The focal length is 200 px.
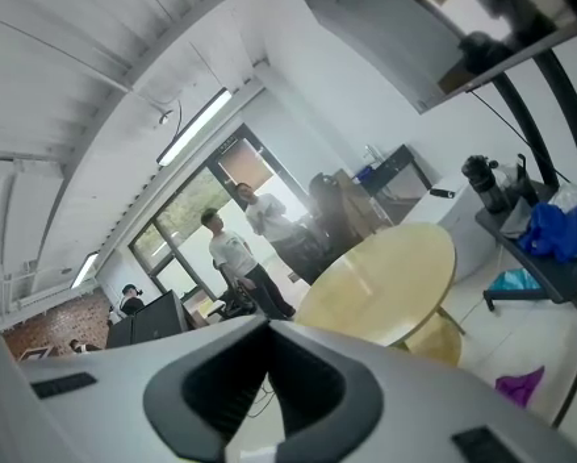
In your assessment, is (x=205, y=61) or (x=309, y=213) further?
(x=309, y=213)

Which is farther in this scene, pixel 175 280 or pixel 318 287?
pixel 175 280

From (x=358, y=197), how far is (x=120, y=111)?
2520mm

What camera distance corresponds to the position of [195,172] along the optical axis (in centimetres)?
288.5

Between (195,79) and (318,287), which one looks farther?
(195,79)

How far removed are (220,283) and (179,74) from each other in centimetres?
302.8

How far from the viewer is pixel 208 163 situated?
2.843m

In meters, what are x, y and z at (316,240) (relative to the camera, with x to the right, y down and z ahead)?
(0.237, 0.073, 1.692)

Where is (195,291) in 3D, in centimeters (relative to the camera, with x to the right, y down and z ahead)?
(-163.3, 108.7, 321.7)

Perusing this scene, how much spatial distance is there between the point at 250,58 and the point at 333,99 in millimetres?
1270

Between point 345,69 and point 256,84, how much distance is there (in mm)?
1665

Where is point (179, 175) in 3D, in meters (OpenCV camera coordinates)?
(-1.647, -0.841, 2.645)

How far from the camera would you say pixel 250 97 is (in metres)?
2.322

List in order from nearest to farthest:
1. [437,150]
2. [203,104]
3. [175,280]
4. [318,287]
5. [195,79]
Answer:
[318,287], [437,150], [195,79], [203,104], [175,280]

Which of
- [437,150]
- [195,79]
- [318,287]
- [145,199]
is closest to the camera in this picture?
[318,287]

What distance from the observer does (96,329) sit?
2547 mm

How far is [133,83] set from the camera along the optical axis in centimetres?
101.3

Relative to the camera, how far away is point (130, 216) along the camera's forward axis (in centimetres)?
271.3

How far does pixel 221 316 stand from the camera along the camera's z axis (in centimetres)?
205.5

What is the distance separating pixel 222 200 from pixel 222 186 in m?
0.229

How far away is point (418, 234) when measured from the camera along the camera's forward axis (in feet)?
1.835

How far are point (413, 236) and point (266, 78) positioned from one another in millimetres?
2519

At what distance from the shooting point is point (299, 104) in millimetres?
2078
